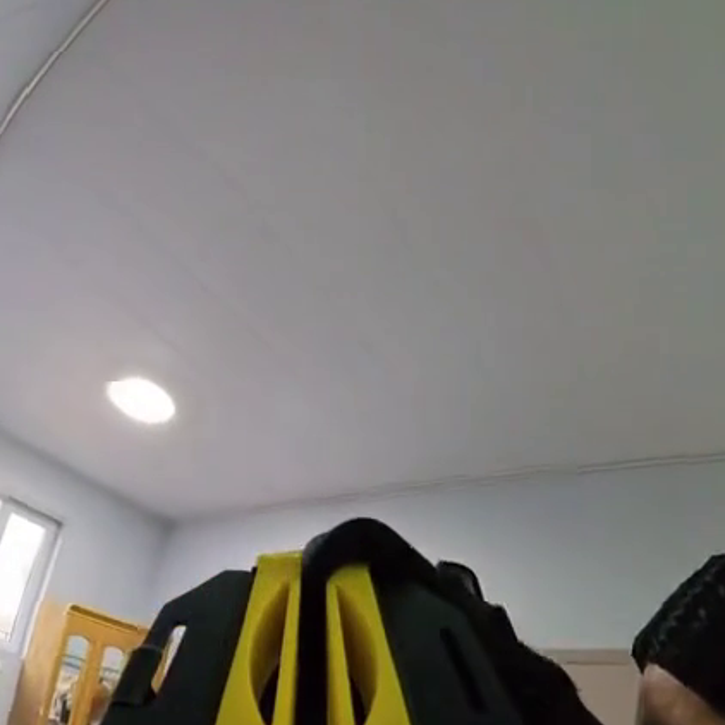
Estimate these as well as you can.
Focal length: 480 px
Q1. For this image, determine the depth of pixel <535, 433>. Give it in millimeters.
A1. 2881 millimeters

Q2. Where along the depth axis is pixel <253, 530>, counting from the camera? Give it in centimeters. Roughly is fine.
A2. 427 centimeters

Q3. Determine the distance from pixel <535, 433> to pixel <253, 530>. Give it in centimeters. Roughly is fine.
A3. 274 centimeters

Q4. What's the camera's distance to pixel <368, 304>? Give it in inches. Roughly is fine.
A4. 101 inches

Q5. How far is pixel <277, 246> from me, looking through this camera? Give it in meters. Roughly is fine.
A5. 2.42 meters

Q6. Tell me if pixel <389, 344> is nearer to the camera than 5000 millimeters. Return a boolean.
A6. true

